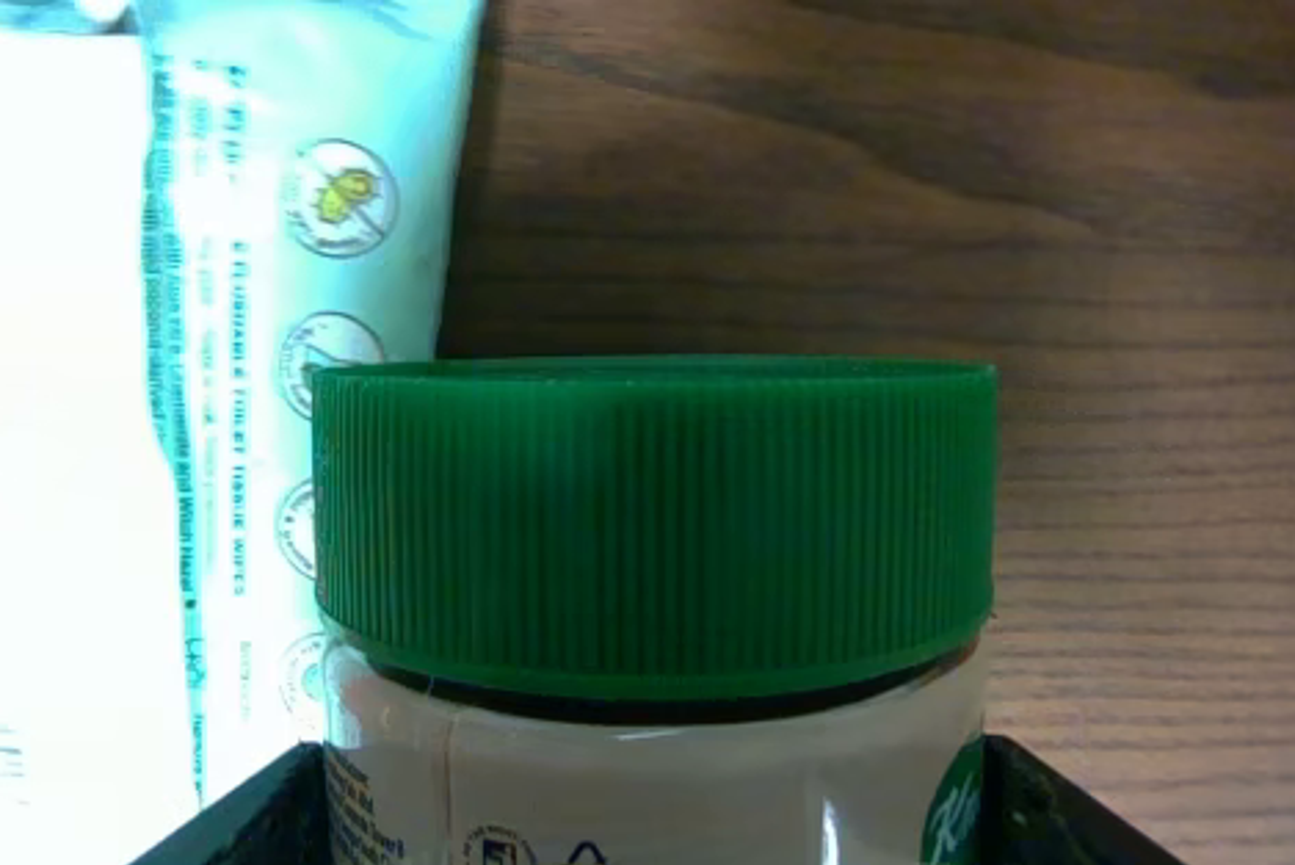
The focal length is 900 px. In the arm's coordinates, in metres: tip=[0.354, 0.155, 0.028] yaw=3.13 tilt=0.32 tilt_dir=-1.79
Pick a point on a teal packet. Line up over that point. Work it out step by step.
Teal packet: at (307, 87)
Going straight down, the gripper lands at: (638, 822)
Error right in the image ≈ -0.036 m
Error up in the image ≈ 0.079 m
Image right, in the arm's axes = (cos(yaw), sin(yaw)) = (cos(3.13), sin(3.13)) = (-1.000, 0.012)
Image up, in the arm's axes = (-sin(yaw), cos(yaw)) = (-0.012, -1.000)
Move = error right × image right + error up × image up = -0.036 × (-1.000, 0.012) + 0.079 × (-0.012, -1.000) = (0.035, -0.079) m
Goal = tip + move = (0.354, 0.155) + (0.035, -0.079) = (0.389, 0.076) m
Distance to move = √(0.035² + (-0.079)²) = 0.086 m
Lined up already (within 0.02 m)? 0.086 ≥ 0.02, so no
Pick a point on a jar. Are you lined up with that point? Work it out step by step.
Jar: at (658, 548)
Going straight down, the gripper lands at: (638, 822)
Error right in the image ≈ 0.000 m
Error up in the image ≈ 0.035 m
Image right, in the arm's axes = (cos(yaw), sin(yaw)) = (cos(3.13), sin(3.13)) = (-1.000, 0.012)
Image up, in the arm's axes = (-sin(yaw), cos(yaw)) = (-0.012, -1.000)
Move = error right × image right + error up × image up = 0.000 × (-1.000, 0.012) + 0.035 × (-0.012, -1.000) = (0.000, -0.035) m
Goal = tip + move = (0.354, 0.155) + (0.000, -0.035) = (0.354, 0.120) m
Distance to move = √(0.000² + (-0.035)²) = 0.035 m
Lined up (within 0.02 m)? 0.035 ≥ 0.02, so no
